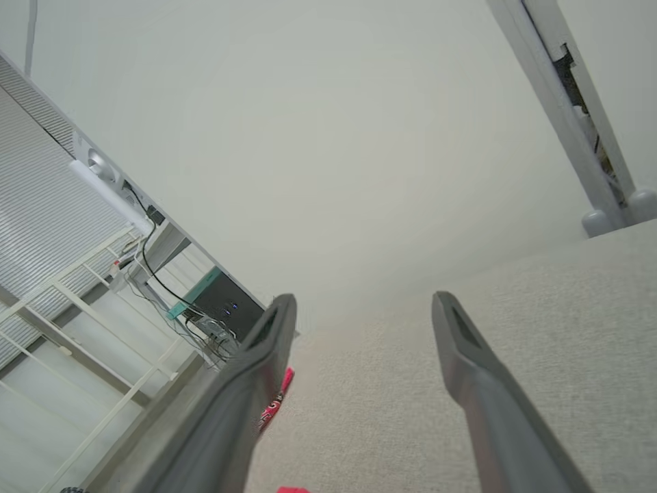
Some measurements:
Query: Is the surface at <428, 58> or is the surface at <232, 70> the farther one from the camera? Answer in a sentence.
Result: I'd go with the surface at <232, 70>.
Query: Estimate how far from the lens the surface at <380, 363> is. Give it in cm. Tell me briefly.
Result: Maybe 41.7 cm.
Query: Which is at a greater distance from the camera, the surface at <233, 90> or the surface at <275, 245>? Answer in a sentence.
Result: It's the surface at <275, 245>.
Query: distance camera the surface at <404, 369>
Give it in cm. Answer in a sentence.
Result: The depth is 37.3 cm.
